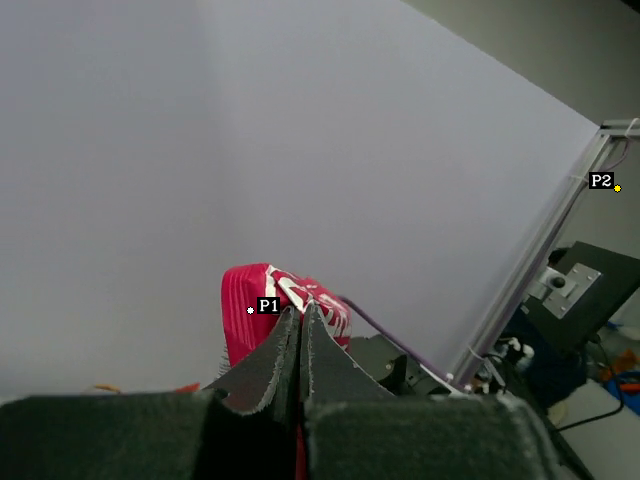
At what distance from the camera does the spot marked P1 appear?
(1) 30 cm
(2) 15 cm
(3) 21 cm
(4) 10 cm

(2) 15 cm

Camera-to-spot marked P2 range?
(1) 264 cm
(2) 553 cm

(1) 264 cm

